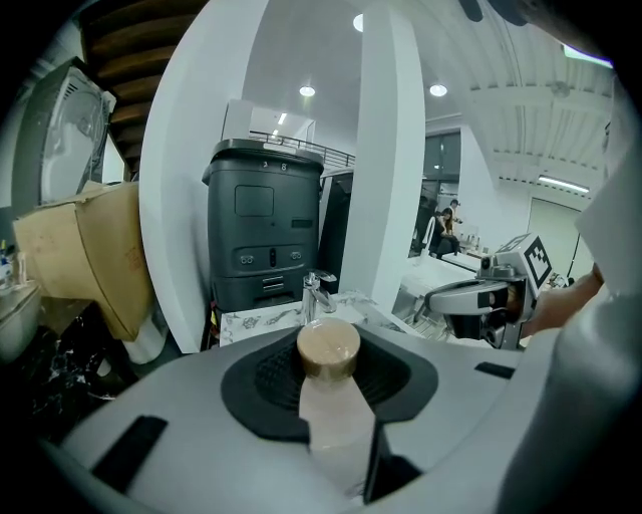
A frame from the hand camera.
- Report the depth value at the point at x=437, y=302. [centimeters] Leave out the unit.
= 15.3
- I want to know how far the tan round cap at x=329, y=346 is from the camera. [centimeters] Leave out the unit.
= 7.5
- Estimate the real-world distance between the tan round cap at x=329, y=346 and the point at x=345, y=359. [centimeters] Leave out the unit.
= 1.1
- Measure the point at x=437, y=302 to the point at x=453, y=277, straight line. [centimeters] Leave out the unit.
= 99.7
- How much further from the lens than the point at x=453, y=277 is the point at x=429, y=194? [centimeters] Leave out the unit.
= 360.7
